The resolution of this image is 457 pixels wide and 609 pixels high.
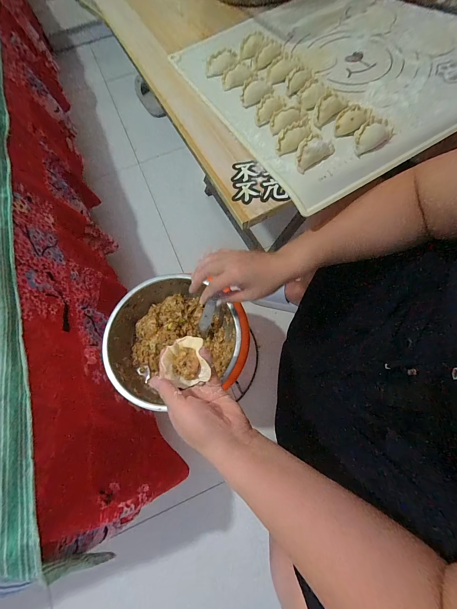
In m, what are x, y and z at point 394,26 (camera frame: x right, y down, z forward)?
(0.276, -0.462, 0.428)

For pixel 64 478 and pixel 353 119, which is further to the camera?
pixel 64 478

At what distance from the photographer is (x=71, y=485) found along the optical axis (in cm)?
39.7

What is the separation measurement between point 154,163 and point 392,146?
3.281 feet

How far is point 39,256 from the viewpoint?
19.85 inches

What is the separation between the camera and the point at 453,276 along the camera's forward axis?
338 millimetres

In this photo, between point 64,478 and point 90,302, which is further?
point 90,302

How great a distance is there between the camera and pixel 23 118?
686 mm

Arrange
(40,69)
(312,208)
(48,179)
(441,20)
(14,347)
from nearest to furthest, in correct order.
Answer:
(312,208) < (14,347) < (441,20) < (48,179) < (40,69)

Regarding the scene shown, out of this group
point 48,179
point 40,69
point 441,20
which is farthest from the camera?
point 40,69

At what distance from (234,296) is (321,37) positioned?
0.470 metres

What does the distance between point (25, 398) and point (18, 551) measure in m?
0.162

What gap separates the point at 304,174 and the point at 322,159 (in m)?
0.033

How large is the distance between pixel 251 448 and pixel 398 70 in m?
0.572

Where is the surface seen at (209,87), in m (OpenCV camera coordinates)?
(-0.030, -0.354, 0.419)

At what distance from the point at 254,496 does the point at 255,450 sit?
37mm

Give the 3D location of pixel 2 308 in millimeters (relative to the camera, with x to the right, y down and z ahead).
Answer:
(-326, 6, 371)

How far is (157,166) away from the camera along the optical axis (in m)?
1.102

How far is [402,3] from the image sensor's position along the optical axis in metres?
0.444

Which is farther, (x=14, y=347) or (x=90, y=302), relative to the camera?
(x=90, y=302)

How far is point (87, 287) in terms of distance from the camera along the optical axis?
624mm

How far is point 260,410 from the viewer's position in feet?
2.444

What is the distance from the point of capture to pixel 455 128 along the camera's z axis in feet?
1.166
